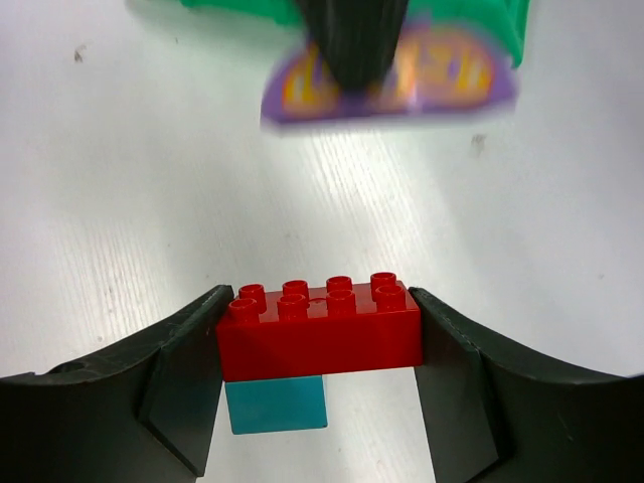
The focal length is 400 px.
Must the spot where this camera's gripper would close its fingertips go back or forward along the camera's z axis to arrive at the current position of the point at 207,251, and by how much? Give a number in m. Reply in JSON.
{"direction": "forward", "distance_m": 0.154}

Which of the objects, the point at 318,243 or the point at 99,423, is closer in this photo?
the point at 99,423

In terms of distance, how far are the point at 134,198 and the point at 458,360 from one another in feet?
0.957

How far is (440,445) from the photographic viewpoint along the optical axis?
0.105 meters

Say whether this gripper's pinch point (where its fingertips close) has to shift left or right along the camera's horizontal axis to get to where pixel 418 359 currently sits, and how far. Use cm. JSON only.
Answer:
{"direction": "right", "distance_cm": 3.1}

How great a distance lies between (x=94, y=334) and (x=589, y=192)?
1.315 ft

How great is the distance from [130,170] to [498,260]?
30.0cm

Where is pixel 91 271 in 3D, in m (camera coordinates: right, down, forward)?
(-0.172, 0.024, 0.298)

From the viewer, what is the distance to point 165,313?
0.291 m

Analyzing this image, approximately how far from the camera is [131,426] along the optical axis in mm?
71

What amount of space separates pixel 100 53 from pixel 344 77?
0.344 meters

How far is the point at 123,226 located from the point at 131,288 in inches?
1.94

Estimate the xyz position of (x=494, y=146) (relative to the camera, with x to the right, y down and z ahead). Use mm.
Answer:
(147, -78, 330)

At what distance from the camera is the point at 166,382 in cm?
8.5

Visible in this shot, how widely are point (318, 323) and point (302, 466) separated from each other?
0.640ft

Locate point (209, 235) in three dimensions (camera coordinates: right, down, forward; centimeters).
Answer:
(-8.4, -0.3, 30.6)

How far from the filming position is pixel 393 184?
319 mm

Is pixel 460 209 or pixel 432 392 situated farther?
pixel 460 209

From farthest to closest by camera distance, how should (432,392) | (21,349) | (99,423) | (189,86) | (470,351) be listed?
(189,86) > (21,349) > (432,392) > (470,351) > (99,423)

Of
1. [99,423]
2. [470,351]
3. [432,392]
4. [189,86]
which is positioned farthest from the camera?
[189,86]

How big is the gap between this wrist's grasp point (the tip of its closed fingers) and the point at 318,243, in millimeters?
158

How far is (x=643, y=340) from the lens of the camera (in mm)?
291

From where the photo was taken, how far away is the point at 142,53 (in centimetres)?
34.7

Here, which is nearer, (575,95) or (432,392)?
(432,392)

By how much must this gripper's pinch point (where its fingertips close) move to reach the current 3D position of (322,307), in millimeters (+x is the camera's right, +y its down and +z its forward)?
(1, 1, -21)

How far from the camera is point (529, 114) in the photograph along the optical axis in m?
0.338

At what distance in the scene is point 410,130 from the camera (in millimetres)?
332
